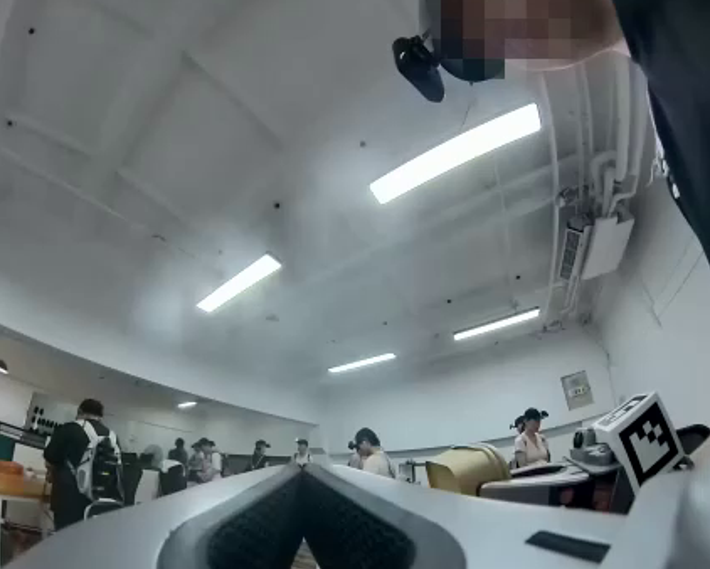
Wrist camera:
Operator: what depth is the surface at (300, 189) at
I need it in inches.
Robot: around 104.4 inches
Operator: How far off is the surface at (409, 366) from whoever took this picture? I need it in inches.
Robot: around 210.8 inches
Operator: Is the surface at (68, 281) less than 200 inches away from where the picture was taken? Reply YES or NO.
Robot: YES
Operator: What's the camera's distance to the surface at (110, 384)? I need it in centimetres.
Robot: around 430.7 centimetres
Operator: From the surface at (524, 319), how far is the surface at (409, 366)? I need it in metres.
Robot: around 2.629 metres
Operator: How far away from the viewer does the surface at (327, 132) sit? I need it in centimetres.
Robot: around 227.1 centimetres
